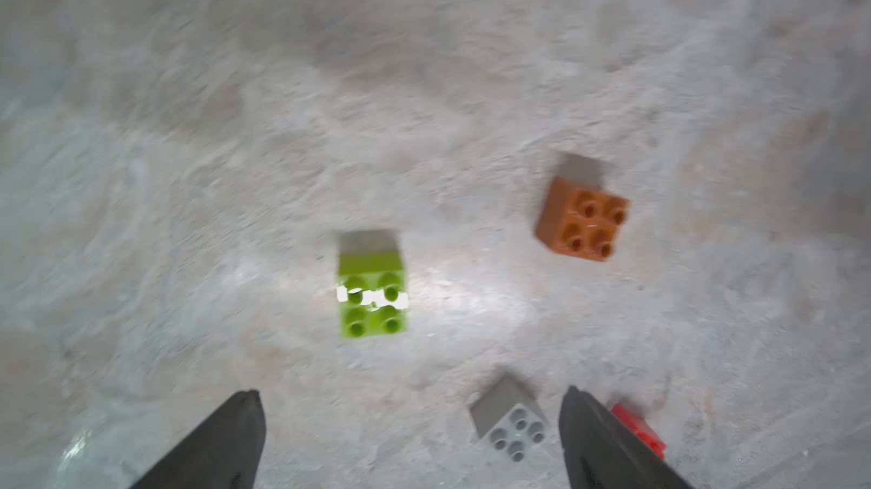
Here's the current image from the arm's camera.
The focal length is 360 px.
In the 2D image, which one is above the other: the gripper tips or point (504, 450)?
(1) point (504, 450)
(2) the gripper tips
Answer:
2
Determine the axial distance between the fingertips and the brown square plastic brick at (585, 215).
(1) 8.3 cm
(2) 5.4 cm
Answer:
1
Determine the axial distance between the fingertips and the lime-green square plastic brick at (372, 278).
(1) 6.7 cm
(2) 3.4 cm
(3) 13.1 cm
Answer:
1
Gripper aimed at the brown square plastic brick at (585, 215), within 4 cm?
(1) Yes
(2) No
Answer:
2
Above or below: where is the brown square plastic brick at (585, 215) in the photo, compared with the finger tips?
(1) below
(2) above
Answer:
2
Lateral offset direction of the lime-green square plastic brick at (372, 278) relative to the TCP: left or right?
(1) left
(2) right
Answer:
1
